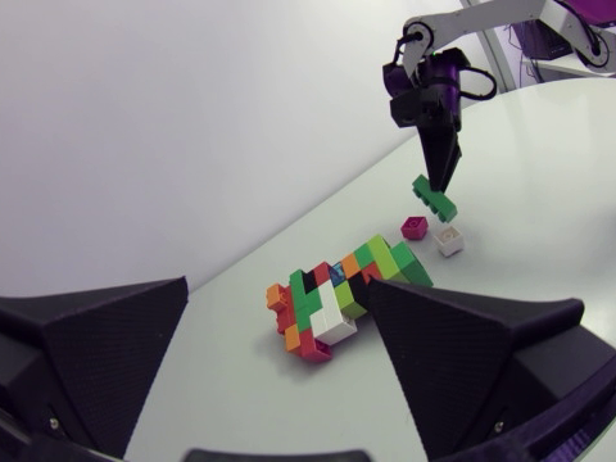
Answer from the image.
Query: What distance separates the assembly located at (x=340, y=302) from the camera (cm)?
Result: Around 32.1 cm.
Query: If you measured from the camera, would the surface at (x=471, y=266) or the surface at (x=96, y=184) be closer?
Result: The surface at (x=471, y=266).
Query: What is the true 3D distance from the surface at (x=91, y=131) to the surface at (x=87, y=268) (cm)?
Result: Around 32.5 cm.
Query: How much is the distance from the assembly located at (x=340, y=302) to the surface at (x=243, y=64) (cm)?
Result: Around 59.2 cm.
